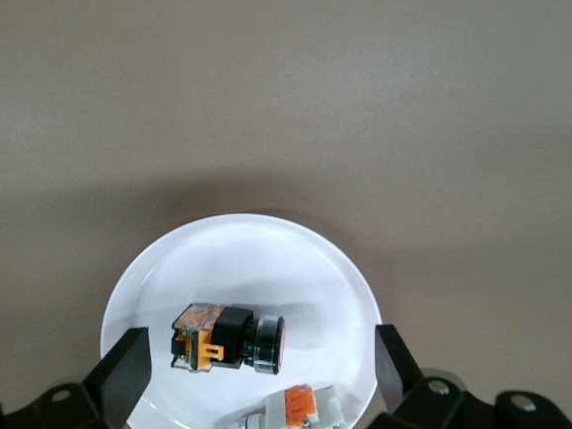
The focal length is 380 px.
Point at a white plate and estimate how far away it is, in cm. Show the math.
Pixel: (263, 263)
Endpoints: (104, 321), (380, 321)
Size in the image = 380 - 104 = 276 px
Real size: about 18.0 cm
Distance from the camera = focal length * real size / size in the image = 380 * 18.0 / 276 = 24.8 cm
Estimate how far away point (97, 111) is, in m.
0.245
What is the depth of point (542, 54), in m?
0.247
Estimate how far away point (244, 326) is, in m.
0.238
